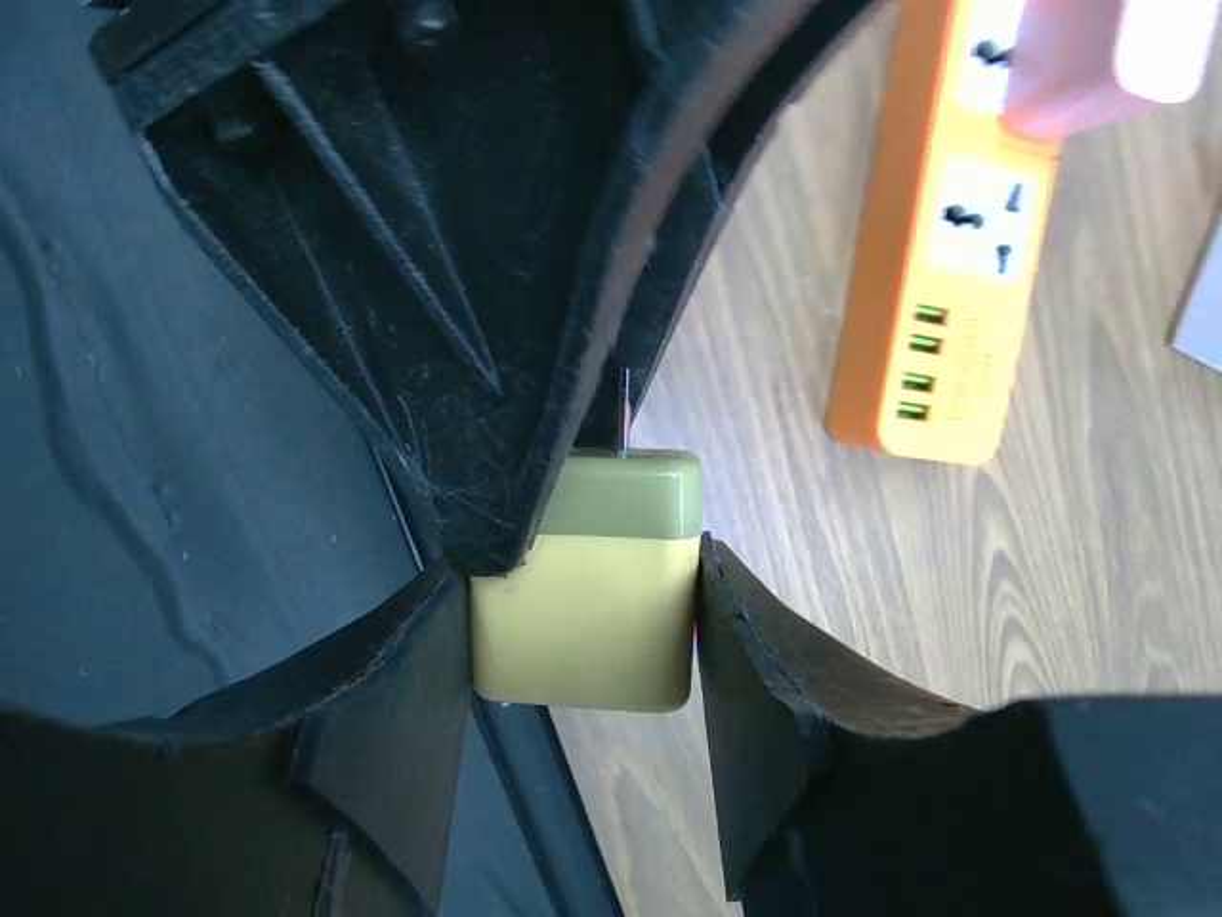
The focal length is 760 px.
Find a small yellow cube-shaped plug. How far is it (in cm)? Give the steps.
Pixel: (587, 625)
Edges: (576, 704), (594, 453)
Size in pixels = sqrt((594 - 576)^2 + (704 - 453)^2) = 252 px
Real size ≈ 4.3 cm
Depth = focal length * real size / size in pixels = 760 * 4.3 / 252 = 13.0 cm
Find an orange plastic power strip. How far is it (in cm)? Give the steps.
Pixel: (961, 190)
Edges: (865, 210), (1040, 242)
Size in pixels = sqrt((1040 - 865)^2 + (242 - 210)^2) = 178 px
Real size ≈ 5.6 cm
Depth = focal length * real size / size in pixels = 760 * 5.6 / 178 = 23.9 cm
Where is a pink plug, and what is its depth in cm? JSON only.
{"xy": [1096, 62], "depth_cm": 19.9}
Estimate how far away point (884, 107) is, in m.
0.249
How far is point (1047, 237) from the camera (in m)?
0.280
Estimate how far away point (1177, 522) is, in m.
0.322
